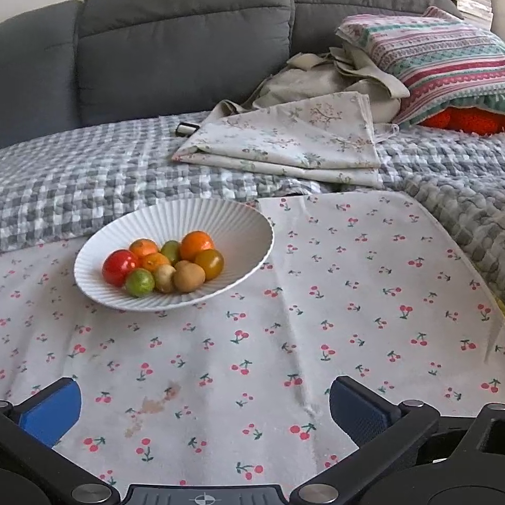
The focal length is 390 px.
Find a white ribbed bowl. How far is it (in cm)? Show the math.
Pixel: (238, 229)
Endpoints: (78, 285), (269, 221)
Span in pixels = √((269 − 78)² + (285 − 221)²) = 201 px
Physical span ≈ 21.3 cm
Distance = focal length × physical span / span in pixels = 390 × 21.3 / 201 = 41.3 cm
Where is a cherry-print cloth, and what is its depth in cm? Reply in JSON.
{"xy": [212, 391], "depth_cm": 29.3}
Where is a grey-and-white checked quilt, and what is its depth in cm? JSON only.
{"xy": [65, 185], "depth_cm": 55.5}
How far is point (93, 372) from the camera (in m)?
0.333
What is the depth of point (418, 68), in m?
0.528
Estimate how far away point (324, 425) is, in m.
0.254
